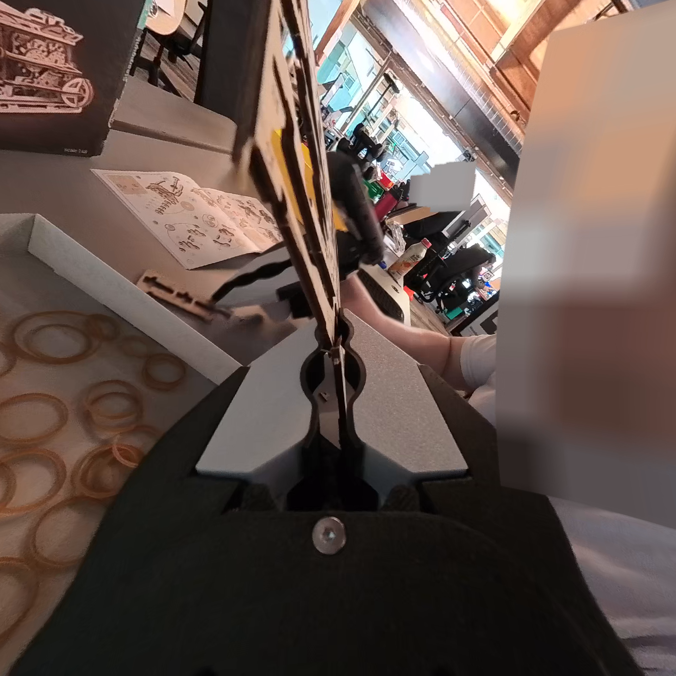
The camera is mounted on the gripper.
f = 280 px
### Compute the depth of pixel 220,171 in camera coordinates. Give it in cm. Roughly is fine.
53

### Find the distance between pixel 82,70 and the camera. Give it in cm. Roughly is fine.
24

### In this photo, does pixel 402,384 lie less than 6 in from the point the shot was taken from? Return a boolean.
True

